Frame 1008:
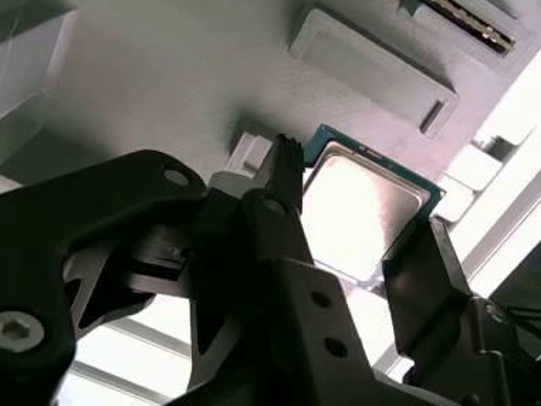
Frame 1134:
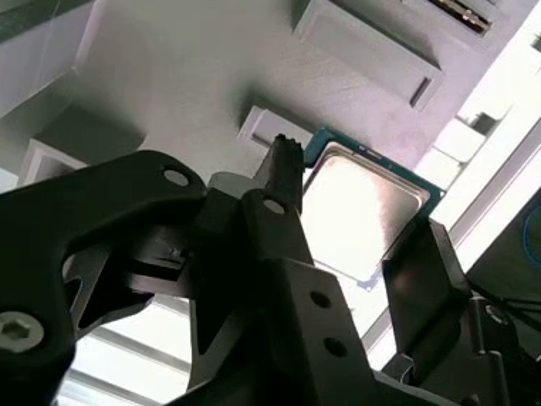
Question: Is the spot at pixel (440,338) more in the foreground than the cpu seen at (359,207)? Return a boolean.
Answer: true

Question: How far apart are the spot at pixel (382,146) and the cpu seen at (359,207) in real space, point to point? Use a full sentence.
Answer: Measured point to point, the spot at pixel (382,146) and the cpu seen at (359,207) are 9.8 centimetres apart.

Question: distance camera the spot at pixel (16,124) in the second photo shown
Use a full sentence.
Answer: The spot at pixel (16,124) in the second photo shown has a depth from the camera of 25.3 centimetres.

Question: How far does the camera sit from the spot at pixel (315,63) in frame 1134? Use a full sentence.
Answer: The estimated depth of the spot at pixel (315,63) in frame 1134 from the camera is 22.9 centimetres.

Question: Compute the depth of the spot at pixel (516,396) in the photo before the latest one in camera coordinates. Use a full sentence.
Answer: The spot at pixel (516,396) in the photo before the latest one lies at roughly 8.8 centimetres from the camera.

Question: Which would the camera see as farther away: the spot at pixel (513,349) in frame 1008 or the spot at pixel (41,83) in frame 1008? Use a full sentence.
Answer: Comparing how far the spot at pixel (513,349) in frame 1008 and the spot at pixel (41,83) in frame 1008 are from the camera, the farther is the spot at pixel (41,83) in frame 1008.

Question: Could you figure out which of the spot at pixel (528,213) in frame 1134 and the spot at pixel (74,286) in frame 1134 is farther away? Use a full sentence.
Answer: Of the pair the spot at pixel (528,213) in frame 1134 and the spot at pixel (74,286) in frame 1134, the one farther out is the spot at pixel (528,213) in frame 1134.

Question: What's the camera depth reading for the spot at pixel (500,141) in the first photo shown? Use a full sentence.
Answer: From the look of it, the spot at pixel (500,141) in the first photo shown is 21.6 centimetres from the camera.

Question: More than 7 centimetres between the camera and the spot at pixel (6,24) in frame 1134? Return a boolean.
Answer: true

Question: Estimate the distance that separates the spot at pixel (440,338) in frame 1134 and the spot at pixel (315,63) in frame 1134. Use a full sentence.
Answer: Going straight from the spot at pixel (440,338) in frame 1134 to the spot at pixel (315,63) in frame 1134 covers 13.8 centimetres.

